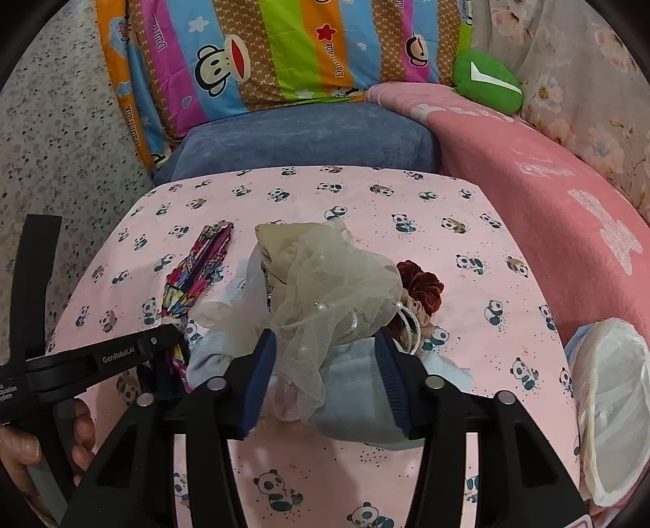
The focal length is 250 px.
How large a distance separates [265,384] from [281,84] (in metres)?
0.919

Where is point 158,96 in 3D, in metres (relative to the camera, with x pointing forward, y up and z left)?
(0.515, 0.565, 0.536)

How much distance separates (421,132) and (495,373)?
65.7cm

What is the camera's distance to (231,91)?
0.632 m

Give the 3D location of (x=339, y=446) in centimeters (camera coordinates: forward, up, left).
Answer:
(14.9, -12.4, -0.9)

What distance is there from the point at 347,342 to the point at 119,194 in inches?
29.92

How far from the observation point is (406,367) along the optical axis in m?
0.084

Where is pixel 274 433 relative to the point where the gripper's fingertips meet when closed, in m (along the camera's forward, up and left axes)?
(0.028, -0.082, 0.040)

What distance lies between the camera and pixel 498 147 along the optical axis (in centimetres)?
41.1

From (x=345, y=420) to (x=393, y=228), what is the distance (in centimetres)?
23.0

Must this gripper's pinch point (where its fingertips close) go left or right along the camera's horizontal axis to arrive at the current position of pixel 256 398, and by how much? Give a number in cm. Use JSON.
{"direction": "left", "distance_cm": 2.6}

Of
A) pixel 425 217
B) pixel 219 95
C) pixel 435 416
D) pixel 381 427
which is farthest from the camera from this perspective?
pixel 219 95

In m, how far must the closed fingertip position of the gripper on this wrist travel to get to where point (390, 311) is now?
0.047

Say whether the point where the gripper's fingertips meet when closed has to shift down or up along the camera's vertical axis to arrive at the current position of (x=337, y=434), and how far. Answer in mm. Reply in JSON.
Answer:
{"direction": "down", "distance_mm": 56}

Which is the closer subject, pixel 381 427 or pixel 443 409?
pixel 443 409

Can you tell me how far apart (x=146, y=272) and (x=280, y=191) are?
0.222 meters

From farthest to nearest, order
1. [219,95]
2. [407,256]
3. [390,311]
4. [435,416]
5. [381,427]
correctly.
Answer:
[219,95] → [407,256] → [390,311] → [381,427] → [435,416]

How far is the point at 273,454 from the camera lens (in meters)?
0.146

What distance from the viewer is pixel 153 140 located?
0.636m

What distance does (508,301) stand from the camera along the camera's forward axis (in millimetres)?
220

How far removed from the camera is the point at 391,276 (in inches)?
5.88

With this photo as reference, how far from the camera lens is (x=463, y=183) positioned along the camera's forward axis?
0.383 m

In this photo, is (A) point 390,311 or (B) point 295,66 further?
(B) point 295,66

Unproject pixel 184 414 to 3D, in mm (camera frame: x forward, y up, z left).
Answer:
(62, -45, 46)

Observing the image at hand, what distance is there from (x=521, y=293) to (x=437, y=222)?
14.2 centimetres

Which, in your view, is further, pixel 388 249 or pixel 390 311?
pixel 388 249

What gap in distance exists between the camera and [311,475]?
13.5 cm
